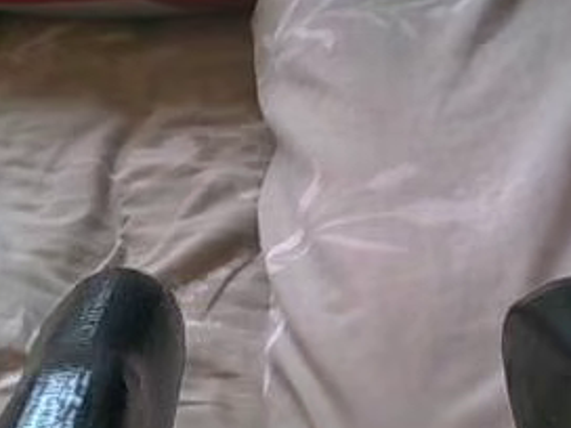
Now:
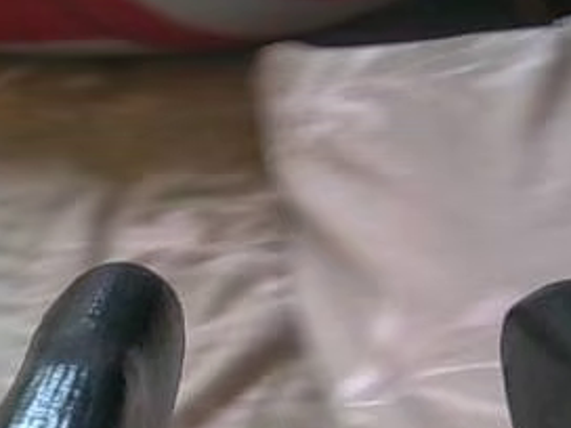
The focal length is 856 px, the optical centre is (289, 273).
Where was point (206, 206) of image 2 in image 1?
[204, 133]
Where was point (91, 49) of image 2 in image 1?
[121, 7]
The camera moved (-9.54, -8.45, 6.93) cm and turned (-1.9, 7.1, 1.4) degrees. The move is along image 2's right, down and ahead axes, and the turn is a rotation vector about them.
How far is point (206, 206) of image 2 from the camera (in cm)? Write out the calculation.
In image 1: (204, 133)
Lens distortion: small
With the camera's turn undone = (204, 133) rotated by (1.9, -7.1, -1.4) degrees = (90, 104)
Shift in x = 90 − 206 = -116 px
Pixels from centre = 90 − 289 = -199 px
Depth = (focal length × move right − pixels from centre × move ahead) / shift = (856 × (-9.54) − (-199) × 6.93) / (-116) = (-8166.24 − (-1379.07)) / (-116) = -6787.17 / (-116) = 58.5 cm
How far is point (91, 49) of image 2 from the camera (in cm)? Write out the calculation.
In image 1: (121, 7)
Lens distortion: small
With the camera's turn undone = (121, 7) rotated by (1.9, -7.1, -1.4) degrees = (-2, -28)
Shift in x = -2 − 91 = -93 px
Pixels from centre = -2 − 289 = -291 px
Depth = (focal length × move right − pixels from centre × move ahead) / shift = (856 × (-9.54) − (-291) × 6.93) / (-93) = (-8166.24 − (-2016.63)) / (-93) = -6149.61 / (-93) = 66.1 cm
